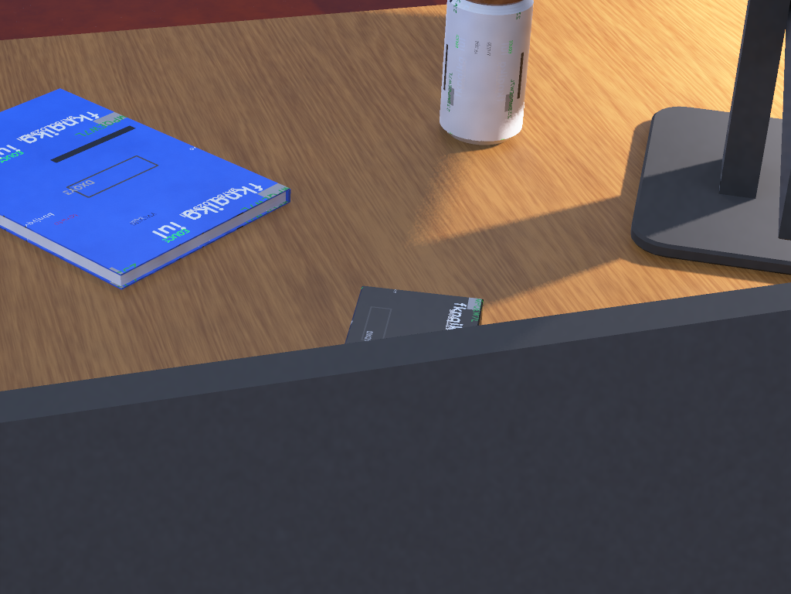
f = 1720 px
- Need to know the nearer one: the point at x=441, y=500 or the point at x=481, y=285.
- the point at x=441, y=500
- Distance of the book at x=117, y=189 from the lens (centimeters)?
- approx. 113.9 cm
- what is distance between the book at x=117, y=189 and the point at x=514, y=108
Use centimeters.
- approx. 29.3 cm
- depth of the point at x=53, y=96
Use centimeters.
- approx. 125.7 cm
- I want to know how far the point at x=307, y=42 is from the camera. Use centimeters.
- approx. 139.0 cm
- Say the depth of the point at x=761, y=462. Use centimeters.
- approx. 75.6 cm
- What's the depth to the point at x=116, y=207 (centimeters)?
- approx. 111.8 cm
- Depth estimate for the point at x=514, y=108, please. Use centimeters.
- approx. 123.3 cm
